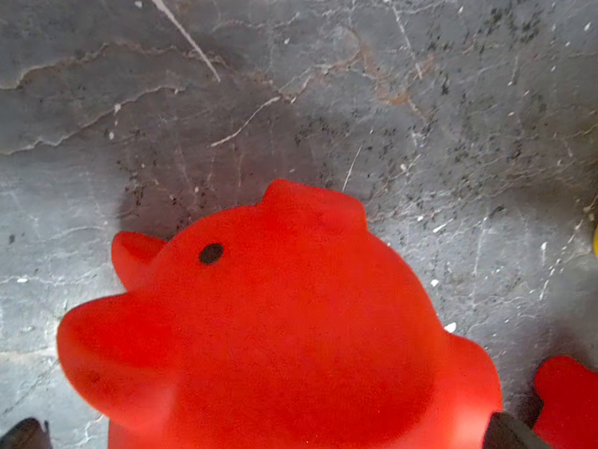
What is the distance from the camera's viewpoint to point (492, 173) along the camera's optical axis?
219mm

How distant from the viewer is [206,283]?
0.342 feet

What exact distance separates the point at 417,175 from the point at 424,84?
0.038m

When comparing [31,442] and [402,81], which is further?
[402,81]

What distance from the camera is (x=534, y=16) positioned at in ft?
0.670

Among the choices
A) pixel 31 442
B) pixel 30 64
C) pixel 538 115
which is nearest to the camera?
pixel 31 442

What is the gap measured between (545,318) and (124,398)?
23.7cm

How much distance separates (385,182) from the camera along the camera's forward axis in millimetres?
200

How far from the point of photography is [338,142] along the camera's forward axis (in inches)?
7.39

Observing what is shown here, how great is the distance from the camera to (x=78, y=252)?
6.43 inches

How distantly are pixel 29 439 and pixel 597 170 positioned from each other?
0.876ft

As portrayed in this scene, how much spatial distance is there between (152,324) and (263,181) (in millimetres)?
92

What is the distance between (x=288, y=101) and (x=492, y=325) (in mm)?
157

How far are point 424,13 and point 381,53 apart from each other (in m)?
0.024

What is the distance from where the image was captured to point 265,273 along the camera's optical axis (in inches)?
4.14

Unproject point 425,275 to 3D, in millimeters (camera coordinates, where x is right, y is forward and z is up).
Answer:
(60, 221, -22)

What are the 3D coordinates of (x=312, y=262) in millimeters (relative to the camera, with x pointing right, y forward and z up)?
(3, 109, -8)

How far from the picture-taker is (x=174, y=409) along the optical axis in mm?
91

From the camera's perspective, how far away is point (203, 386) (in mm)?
92

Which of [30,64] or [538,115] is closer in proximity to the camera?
[30,64]

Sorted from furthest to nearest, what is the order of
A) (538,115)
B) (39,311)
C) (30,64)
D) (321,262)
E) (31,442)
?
1. (538,115)
2. (39,311)
3. (30,64)
4. (321,262)
5. (31,442)

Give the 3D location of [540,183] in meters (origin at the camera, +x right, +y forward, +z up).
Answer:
(0.119, 0.230, 0.020)

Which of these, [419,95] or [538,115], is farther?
[538,115]
